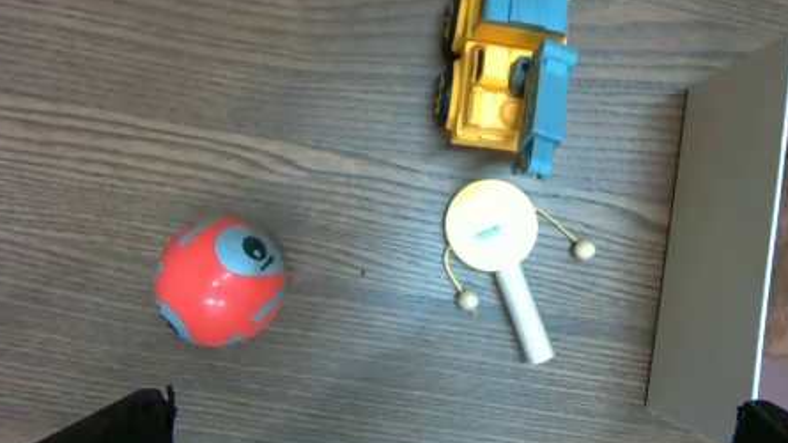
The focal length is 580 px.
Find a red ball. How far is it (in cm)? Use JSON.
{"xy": [218, 273], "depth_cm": 24.6}
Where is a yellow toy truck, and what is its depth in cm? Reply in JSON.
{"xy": [502, 84], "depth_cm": 27.1}
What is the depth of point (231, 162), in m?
0.31
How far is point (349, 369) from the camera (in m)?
0.31
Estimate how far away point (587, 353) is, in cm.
32.5
